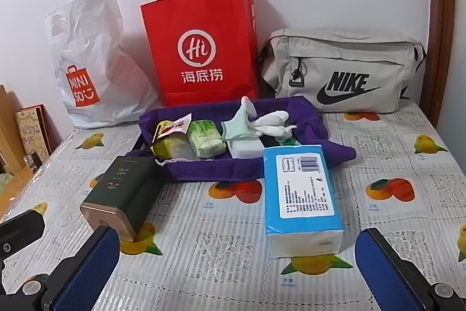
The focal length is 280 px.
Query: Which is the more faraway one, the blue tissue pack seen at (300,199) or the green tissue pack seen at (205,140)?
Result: The green tissue pack
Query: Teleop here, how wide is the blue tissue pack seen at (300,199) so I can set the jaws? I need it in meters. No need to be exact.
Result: 0.09m
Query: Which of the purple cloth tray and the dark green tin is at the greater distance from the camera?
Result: The purple cloth tray
